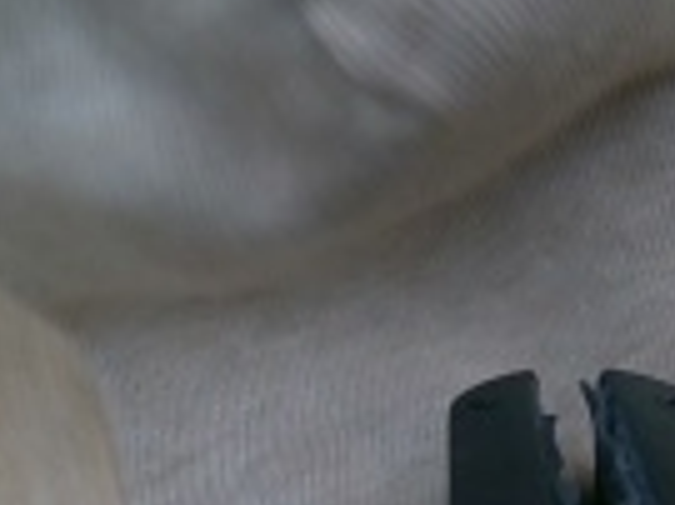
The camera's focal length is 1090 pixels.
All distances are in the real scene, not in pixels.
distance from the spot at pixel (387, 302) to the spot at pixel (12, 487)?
52mm.

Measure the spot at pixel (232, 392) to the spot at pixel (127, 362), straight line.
15mm.

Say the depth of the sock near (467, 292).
112mm.

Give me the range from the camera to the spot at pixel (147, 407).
117mm.

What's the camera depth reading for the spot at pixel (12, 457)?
134mm.

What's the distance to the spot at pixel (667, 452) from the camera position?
78mm.

